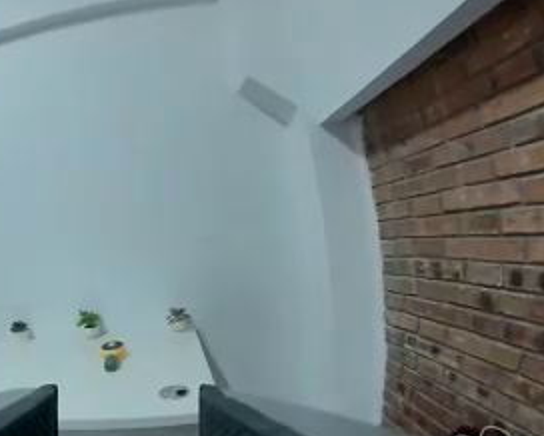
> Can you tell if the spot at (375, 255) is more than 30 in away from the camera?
Yes
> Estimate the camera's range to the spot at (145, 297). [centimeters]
Roughly 97.1 cm
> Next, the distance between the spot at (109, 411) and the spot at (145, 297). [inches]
Roughly 21.9 in
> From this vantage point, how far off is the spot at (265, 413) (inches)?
Roughly 3.5 in
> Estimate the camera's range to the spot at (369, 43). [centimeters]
Roughly 78.2 cm
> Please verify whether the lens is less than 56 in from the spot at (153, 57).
Yes
